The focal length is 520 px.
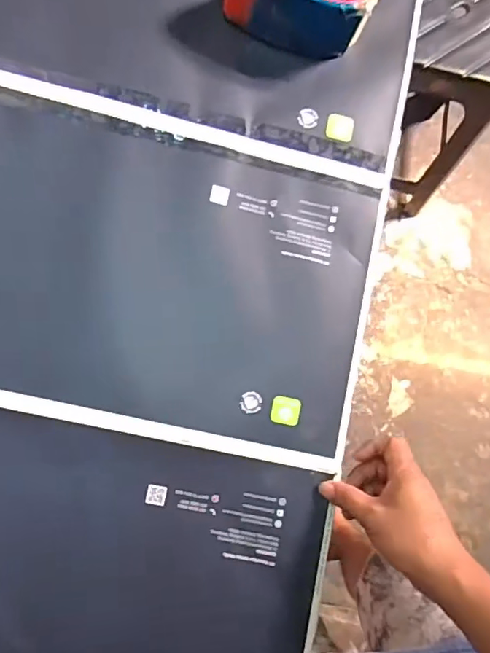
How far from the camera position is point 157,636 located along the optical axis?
43.2 cm

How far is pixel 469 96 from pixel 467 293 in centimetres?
51.5

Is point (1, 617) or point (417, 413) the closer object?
point (1, 617)

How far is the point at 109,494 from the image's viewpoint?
44.7cm

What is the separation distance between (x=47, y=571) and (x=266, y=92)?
1.610 feet

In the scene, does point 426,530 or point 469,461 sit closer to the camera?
point 426,530

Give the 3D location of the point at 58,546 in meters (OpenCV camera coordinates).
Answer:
(-0.162, 0.192, 0.435)

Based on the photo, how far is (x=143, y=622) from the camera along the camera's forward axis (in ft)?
1.42

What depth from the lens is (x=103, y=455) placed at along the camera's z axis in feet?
1.48

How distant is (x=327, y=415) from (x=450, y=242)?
1081 mm

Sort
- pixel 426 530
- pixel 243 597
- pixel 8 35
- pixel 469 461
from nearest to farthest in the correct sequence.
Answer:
pixel 426 530
pixel 243 597
pixel 8 35
pixel 469 461

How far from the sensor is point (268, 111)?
1.741ft

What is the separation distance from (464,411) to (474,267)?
15.18 inches

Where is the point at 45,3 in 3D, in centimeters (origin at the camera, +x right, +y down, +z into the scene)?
(-18.9, -30.4, 51.9)

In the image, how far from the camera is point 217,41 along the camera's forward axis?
0.55 meters

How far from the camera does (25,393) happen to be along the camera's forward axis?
46.5 centimetres

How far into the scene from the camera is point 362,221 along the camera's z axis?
1.711 feet

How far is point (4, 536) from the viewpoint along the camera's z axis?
429 mm

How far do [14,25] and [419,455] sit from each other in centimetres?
119.6

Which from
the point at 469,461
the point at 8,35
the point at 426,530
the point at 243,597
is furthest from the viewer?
the point at 469,461

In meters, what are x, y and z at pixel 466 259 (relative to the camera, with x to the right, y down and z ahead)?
(0.583, -0.174, 1.412)

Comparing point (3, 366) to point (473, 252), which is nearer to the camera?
point (3, 366)

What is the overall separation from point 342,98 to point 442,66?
58.3cm
